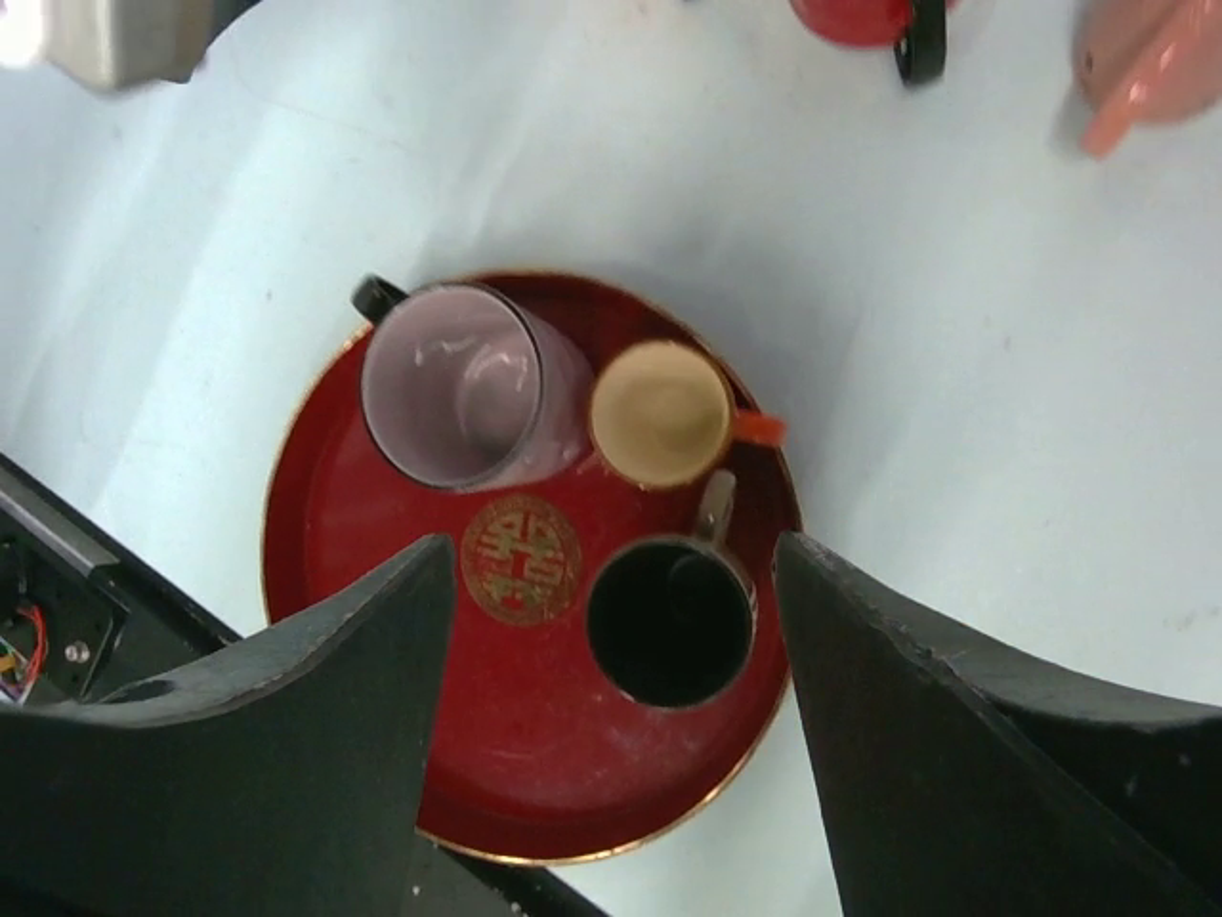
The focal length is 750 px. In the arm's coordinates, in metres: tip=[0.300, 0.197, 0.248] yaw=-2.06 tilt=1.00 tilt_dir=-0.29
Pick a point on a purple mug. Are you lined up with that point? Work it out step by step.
Purple mug: pixel (472, 386)
Spot straight below the gripper: (724, 522)
Gap right in the image ≈ -0.143 m
Gap up in the image ≈ 0.071 m
Image right, in the arm's axes = (cos(yaw), sin(yaw)) = (cos(-2.06), sin(-2.06)) = (-0.470, -0.883)
Image up, in the arm's axes = (-sin(yaw), cos(yaw)) = (0.883, -0.470)
Move = gap right × image right + gap up × image up = -0.143 × (-0.470, -0.883) + 0.071 × (0.883, -0.470) = (0.130, 0.093) m
Target = tip + move = (0.300, 0.197) + (0.130, 0.093) = (0.430, 0.290) m
Length of the move = √(0.130² + 0.093²) = 0.160 m
Lined up (within 0.02 m)? 0.160 ≥ 0.02, so no
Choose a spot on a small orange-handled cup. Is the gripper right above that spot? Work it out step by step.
Small orange-handled cup: pixel (669, 421)
Spot straight below the gripper: (724, 522)
Gap right in the image ≈ -0.029 m
Gap up in the image ≈ 0.044 m
Image right, in the arm's axes = (cos(yaw), sin(yaw)) = (cos(-2.06), sin(-2.06)) = (-0.470, -0.883)
Image up, in the arm's axes = (-sin(yaw), cos(yaw)) = (0.883, -0.470)
Move = gap right × image right + gap up × image up = -0.029 × (-0.470, -0.883) + 0.044 × (0.883, -0.470) = (0.052, 0.005) m
Target = tip + move = (0.300, 0.197) + (0.052, 0.005) = (0.352, 0.202) m
Length of the move = √(0.052² + 0.005²) = 0.052 m
Lined up (within 0.02 m)? 0.052 ≥ 0.02, so no
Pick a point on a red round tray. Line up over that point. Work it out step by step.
Red round tray: pixel (554, 768)
Spot straight below the gripper: (724, 522)
Gap right in the image ≈ -0.104 m
Gap up in the image ≈ -0.130 m
Image right, in the arm's axes = (cos(yaw), sin(yaw)) = (cos(-2.06), sin(-2.06)) = (-0.470, -0.883)
Image up, in the arm's axes = (-sin(yaw), cos(yaw)) = (0.883, -0.470)
Move = gap right × image right + gap up × image up = -0.104 × (-0.470, -0.883) + (-0.130) × (0.883, -0.470) = (-0.066, 0.153) m
Target = tip + move = (0.300, 0.197) + (-0.066, 0.153) = (0.234, 0.350) m
Length of the move = √((-0.066)² + 0.153²) = 0.167 m
Lined up before moving (within 0.02 m)? 0.167 ≥ 0.02, so no
